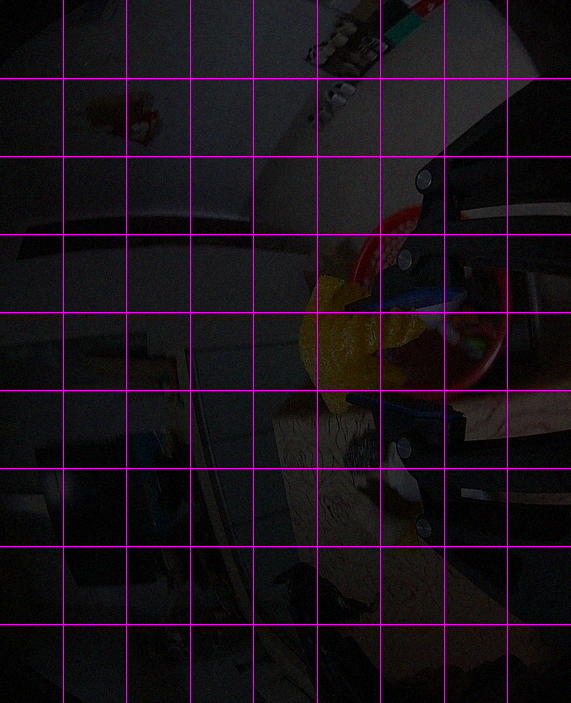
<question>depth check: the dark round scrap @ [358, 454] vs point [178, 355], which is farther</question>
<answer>Point [178, 355].</answer>
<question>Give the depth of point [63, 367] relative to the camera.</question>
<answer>905 mm.</answer>
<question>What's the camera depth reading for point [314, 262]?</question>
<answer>1107 mm.</answer>
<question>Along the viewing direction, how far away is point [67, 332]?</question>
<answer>It's 627 mm away.</answer>
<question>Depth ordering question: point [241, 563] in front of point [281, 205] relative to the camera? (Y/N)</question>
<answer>Y.</answer>
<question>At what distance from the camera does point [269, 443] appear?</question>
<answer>The camera is 1106 mm from point [269, 443].</answer>
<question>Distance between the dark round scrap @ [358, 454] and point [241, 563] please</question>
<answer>About 998 mm, straight-line.</answer>
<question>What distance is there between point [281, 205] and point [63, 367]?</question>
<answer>1696 mm or so.</answer>
